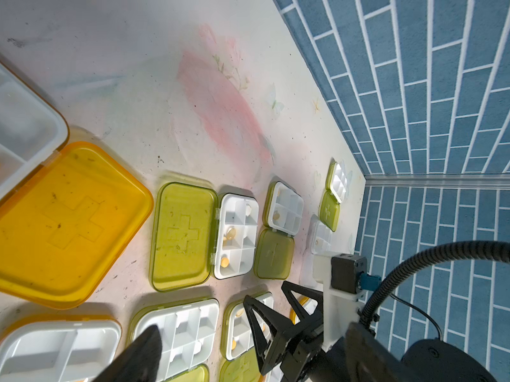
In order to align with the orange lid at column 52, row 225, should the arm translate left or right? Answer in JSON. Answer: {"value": "left"}
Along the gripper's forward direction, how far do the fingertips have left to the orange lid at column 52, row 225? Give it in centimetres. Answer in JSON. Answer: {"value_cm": 6.3}
